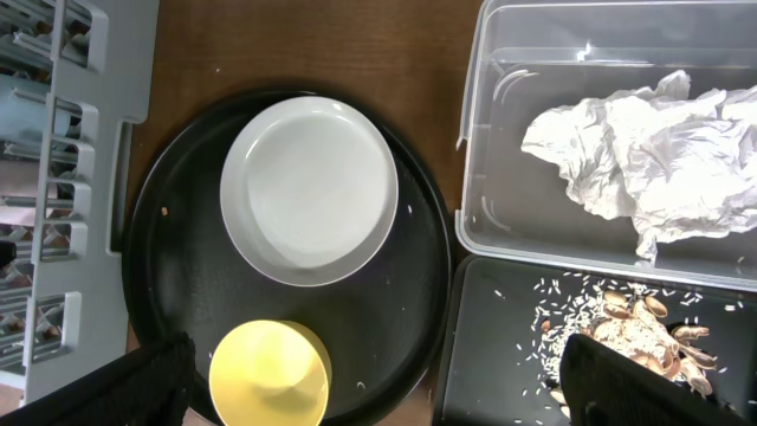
- Starting at the gripper's fingertips, how far do you go along each camera axis (x right, y down, z forward) to get to the white tissue wad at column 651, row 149? Answer in cm as x, y, z.
= (21.6, -8.3, 20.3)
